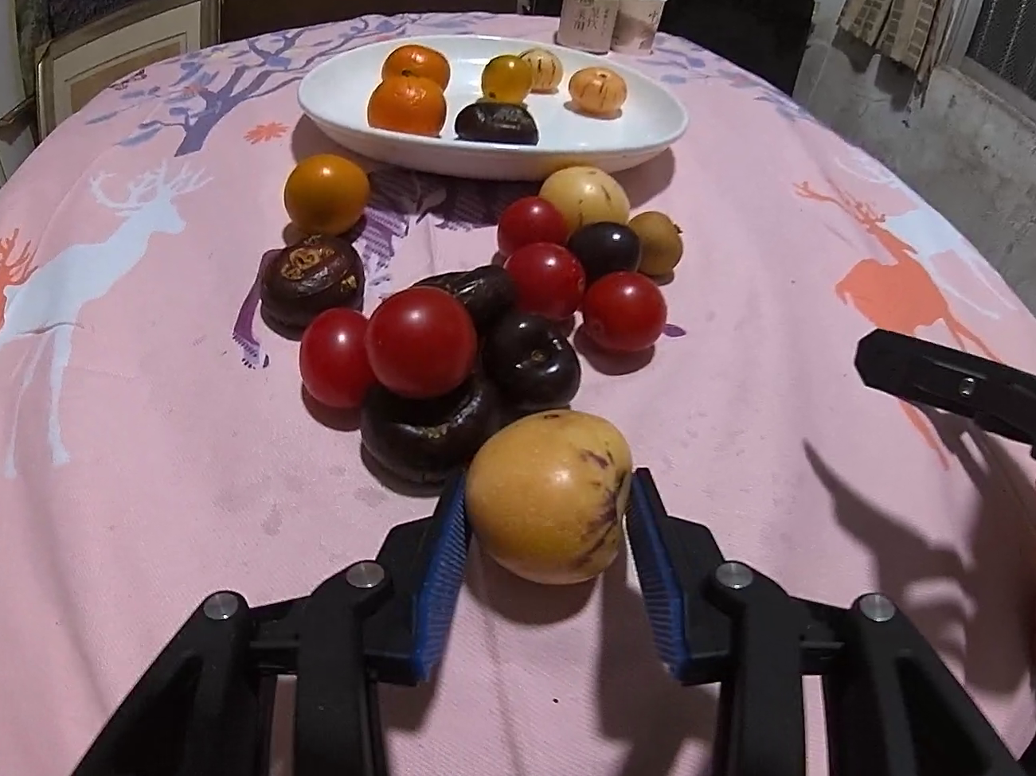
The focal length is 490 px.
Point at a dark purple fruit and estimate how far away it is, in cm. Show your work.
Pixel: (530, 360)
Edge pixels: (498, 387), (567, 339)
Size in the image = sqrt((567 - 498)^2 + (387 - 339)^2) = 84 px
True size: about 2.5 cm
Depth = focal length * true size / size in the image = 490 * 2.5 / 84 = 14.6 cm
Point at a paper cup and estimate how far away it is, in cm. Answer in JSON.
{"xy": [641, 9], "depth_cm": 47.2}
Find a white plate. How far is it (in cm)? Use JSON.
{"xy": [336, 91], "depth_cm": 27.7}
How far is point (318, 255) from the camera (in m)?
0.17
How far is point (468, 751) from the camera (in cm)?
8.9
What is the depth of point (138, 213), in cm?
20.0
